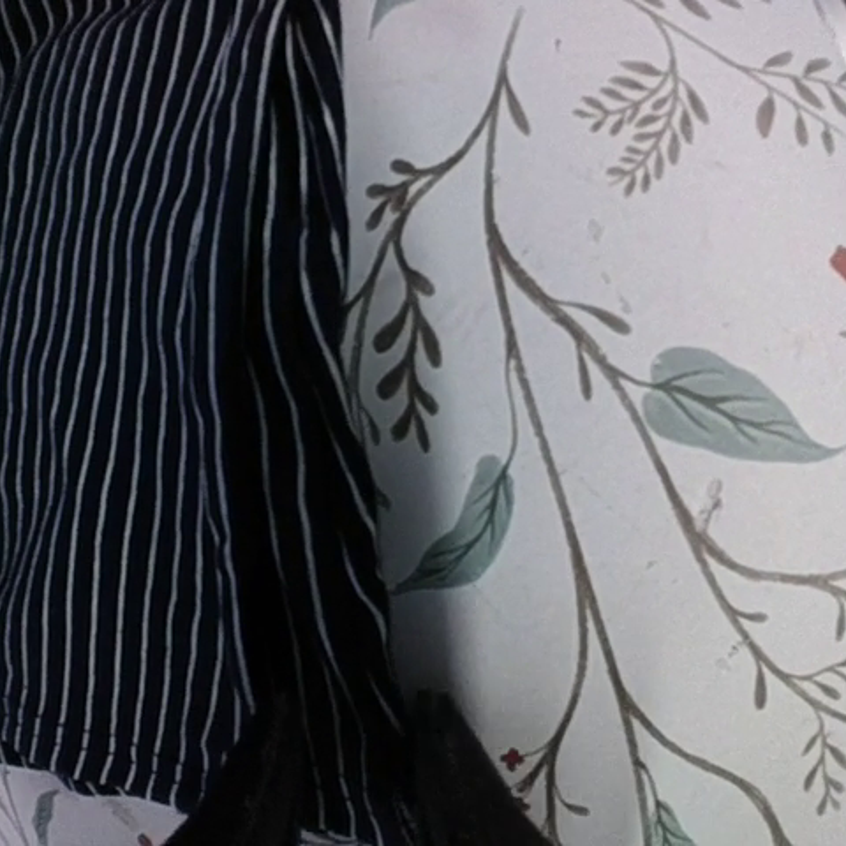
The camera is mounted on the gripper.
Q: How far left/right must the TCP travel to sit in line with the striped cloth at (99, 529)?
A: left by 0.053 m
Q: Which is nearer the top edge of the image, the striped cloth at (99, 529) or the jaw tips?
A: the striped cloth at (99, 529)
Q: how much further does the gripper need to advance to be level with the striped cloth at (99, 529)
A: about 0.030 m
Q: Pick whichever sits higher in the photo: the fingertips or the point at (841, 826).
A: the fingertips
